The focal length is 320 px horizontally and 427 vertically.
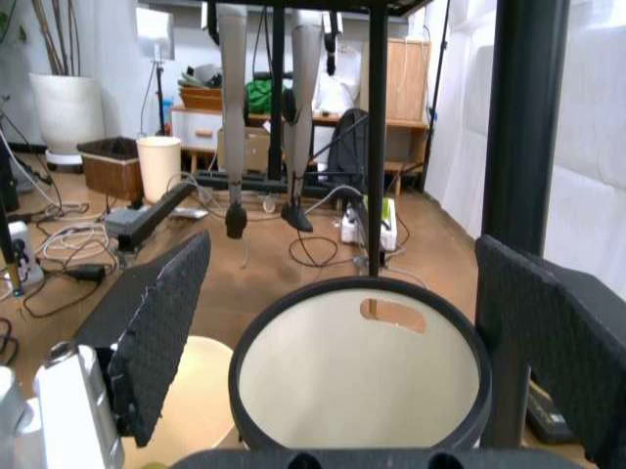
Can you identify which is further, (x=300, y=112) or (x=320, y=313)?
(x=300, y=112)

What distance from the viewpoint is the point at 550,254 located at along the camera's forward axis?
1.06 m

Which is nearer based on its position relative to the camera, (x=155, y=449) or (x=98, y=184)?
(x=155, y=449)

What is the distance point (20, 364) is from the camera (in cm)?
86.2

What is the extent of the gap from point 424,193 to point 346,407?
2.29m

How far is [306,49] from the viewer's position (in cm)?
106.9

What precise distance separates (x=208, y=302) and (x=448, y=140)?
1543 millimetres

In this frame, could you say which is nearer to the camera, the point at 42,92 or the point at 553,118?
the point at 553,118

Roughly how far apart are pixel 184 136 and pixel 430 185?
1767 mm

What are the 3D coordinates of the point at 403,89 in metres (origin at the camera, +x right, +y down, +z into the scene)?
(0.629, -0.751, 2.138)

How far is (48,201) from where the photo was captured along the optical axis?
1862 millimetres

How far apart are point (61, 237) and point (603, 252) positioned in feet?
6.93

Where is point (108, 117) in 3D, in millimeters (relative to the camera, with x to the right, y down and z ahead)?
(-1708, -755, 2644)

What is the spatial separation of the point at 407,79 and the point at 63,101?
7.764 feet

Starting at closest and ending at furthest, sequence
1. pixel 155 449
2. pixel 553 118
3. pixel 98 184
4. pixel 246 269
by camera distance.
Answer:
1. pixel 553 118
2. pixel 155 449
3. pixel 246 269
4. pixel 98 184

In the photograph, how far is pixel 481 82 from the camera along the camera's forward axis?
153.9cm

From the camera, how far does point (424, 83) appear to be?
213.5 cm

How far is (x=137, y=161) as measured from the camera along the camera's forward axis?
1.95 metres

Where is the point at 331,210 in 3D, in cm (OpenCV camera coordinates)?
(13.3, -12.9, 206.5)

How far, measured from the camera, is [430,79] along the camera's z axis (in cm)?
216.5

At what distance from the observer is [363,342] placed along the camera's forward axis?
0.41 m

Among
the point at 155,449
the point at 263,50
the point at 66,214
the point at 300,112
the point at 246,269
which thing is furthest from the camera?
the point at 263,50

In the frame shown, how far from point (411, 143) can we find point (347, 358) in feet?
6.87
